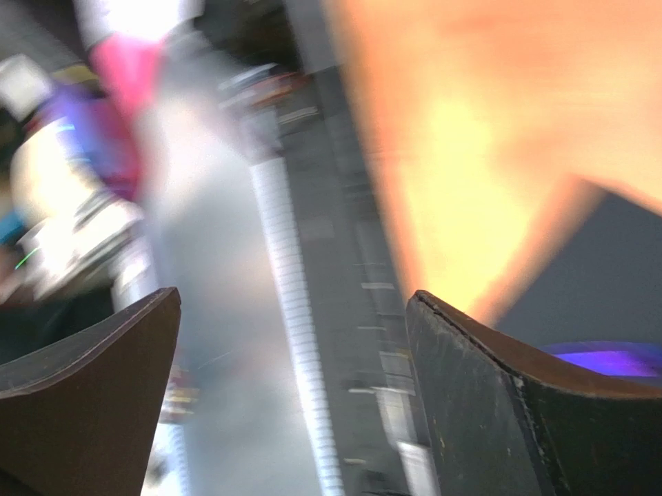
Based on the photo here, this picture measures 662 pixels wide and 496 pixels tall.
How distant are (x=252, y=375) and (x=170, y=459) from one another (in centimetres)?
29.9

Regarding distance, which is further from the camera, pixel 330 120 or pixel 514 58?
pixel 330 120

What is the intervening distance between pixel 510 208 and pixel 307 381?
0.305 m

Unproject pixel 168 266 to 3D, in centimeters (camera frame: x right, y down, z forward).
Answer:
(-28.9, 3.4, 76.9)

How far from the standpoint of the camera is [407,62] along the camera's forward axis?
452 mm

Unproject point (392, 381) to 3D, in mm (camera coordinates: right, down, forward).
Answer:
(61, 137, 461)

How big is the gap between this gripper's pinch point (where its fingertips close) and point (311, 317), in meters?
0.389

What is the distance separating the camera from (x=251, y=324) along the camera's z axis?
60.9cm

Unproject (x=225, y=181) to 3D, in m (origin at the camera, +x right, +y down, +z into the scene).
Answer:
(-0.159, -0.099, 0.654)

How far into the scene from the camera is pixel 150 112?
0.815 m

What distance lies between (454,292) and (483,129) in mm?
148

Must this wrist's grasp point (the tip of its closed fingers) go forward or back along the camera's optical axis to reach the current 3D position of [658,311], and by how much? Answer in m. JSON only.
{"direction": "forward", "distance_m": 0.174}

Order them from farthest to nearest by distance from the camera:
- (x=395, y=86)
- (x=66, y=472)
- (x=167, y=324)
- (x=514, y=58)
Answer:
(x=395, y=86)
(x=514, y=58)
(x=167, y=324)
(x=66, y=472)

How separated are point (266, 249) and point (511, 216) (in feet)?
1.026

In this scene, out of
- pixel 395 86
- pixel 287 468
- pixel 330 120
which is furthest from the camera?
pixel 287 468

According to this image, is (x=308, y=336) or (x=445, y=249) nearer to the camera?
(x=445, y=249)

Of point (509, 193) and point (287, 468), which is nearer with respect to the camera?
point (509, 193)

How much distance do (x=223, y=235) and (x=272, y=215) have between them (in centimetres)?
11.5

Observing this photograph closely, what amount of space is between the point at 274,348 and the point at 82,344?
0.498 m

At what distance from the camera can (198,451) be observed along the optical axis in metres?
0.698

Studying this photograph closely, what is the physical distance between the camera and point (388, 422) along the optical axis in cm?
46.3

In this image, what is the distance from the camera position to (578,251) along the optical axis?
0.355 m

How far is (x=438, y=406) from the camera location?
12.1 centimetres

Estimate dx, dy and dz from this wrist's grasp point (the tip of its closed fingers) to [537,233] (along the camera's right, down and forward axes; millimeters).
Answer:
(180, -29, 225)

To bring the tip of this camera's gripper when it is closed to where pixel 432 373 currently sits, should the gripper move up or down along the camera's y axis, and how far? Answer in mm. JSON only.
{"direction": "down", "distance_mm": 18}

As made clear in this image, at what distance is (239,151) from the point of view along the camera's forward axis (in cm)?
62.9

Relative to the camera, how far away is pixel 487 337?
104 mm
